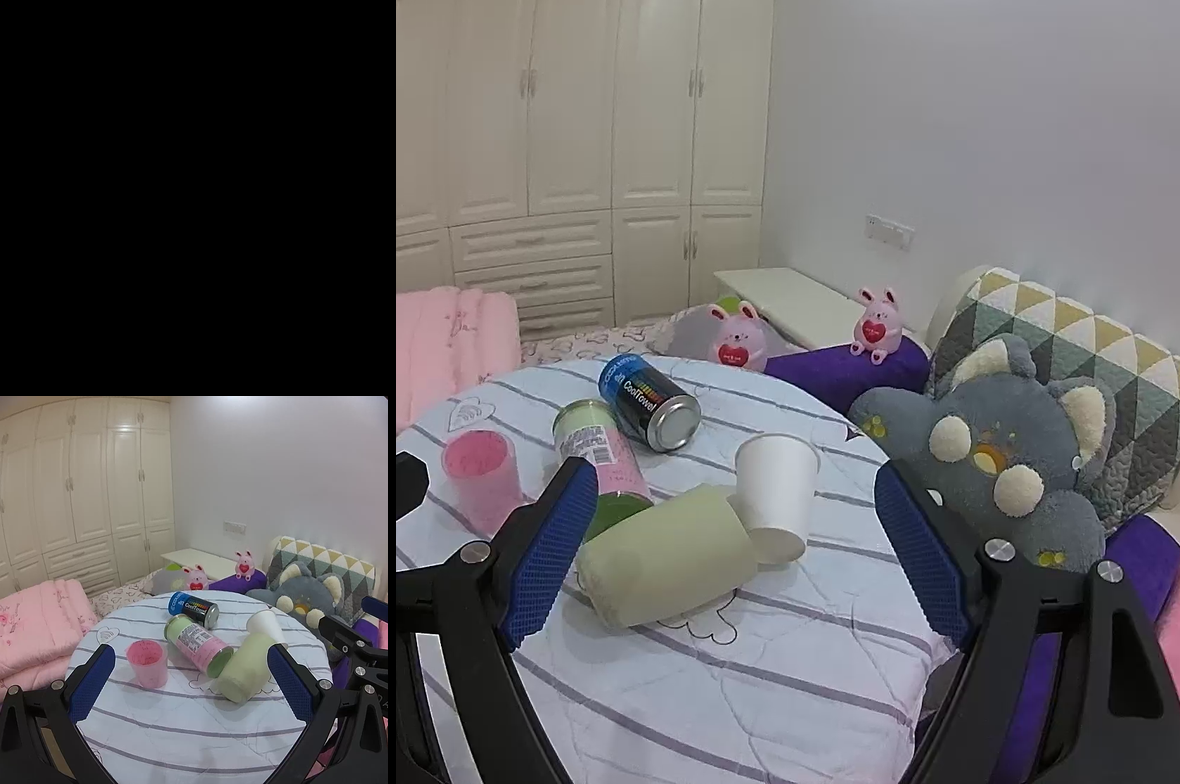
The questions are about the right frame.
the striped round table seen at (742, 680)/the pink cup seen at (482, 478) closer to camera ... striped round table
